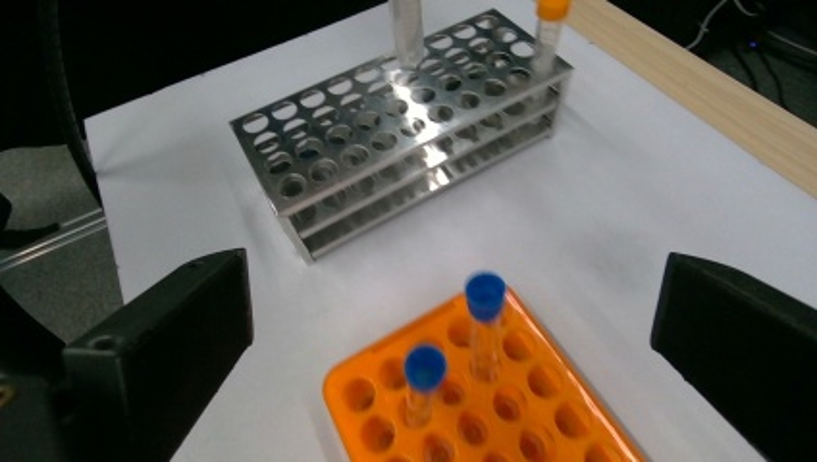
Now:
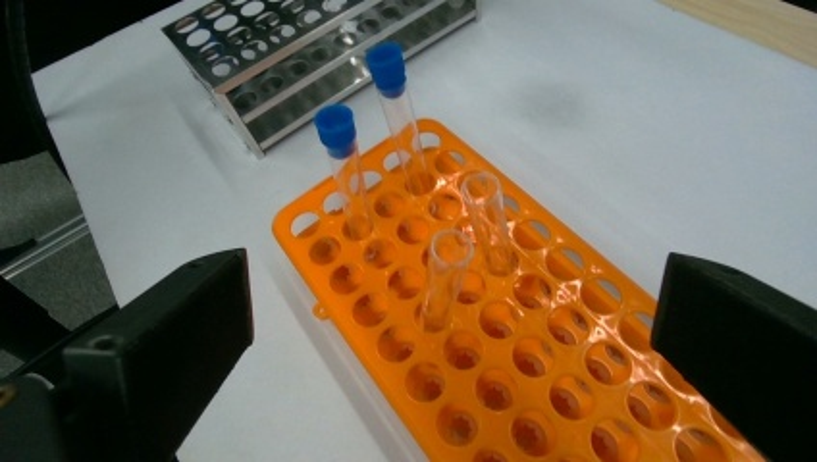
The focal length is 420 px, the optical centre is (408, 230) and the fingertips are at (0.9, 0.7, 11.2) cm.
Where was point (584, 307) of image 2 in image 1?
out of view
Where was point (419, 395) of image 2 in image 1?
out of view
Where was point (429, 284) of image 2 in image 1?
out of view
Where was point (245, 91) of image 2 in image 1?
[308, 207]
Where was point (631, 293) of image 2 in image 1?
out of view
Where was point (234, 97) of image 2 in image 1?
[295, 215]
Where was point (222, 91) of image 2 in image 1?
[286, 215]
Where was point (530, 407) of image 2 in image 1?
out of view
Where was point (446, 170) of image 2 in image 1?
[514, 354]
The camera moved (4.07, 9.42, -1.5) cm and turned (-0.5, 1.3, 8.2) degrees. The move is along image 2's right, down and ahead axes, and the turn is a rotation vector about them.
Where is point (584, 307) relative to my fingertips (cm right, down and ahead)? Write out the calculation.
Match in image 1: out of view, so can't triangulate
Depth by eye ≈ 19.7 cm
Right of the camera = (x − centre x) × depth / focal length = (584 − 408) × 19.7 / 420 = 8.3 cm
Down from the camera = (y − centre y) × depth / focal length = (307 − 230) × 19.7 / 420 = 3.6 cm
Offset = (right, down, depth) − fingertips = (8.3, 3.6, 19.7) − (0.9, 0.7, 11.2) = (7.4, 2.9, 8.5) cm
Between the fingers? no
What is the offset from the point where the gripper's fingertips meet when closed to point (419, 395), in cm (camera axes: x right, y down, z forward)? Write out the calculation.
Match in image 1: out of view, so can't triangulate
Depth by eye ≈ 19.0 cm
Right of the camera = (x − centre x) × depth / focal length = (419 − 408) × 19.0 / 420 = 0.5 cm
Down from the camera = (y − centre y) × depth / focal length = (395 − 230) × 19.0 / 420 = 7.5 cm
Offset = (right, down, depth) − fingertips = (0.5, 7.5, 19.0) − (0.9, 0.7, 11.2) = (-0.4, 6.8, 7.8) cm
Between the fingers? no
